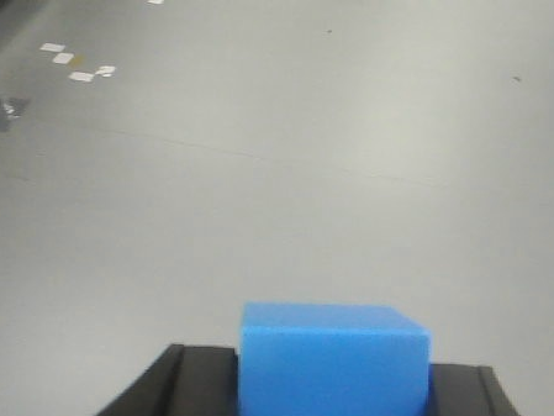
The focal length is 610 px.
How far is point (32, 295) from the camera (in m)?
1.321
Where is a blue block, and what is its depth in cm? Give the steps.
Position in the image: (333, 377)
Endpoints: (240, 410), (423, 414)
Size in the image = √((423 − 240)² + (414 − 410)²) = 183 px
Actual size ≈ 3.4 cm
Distance from the camera = focal length × actual size / size in the image = 610 × 3.4 / 183 = 11.3 cm
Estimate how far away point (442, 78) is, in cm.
214.6
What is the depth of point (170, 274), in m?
1.374
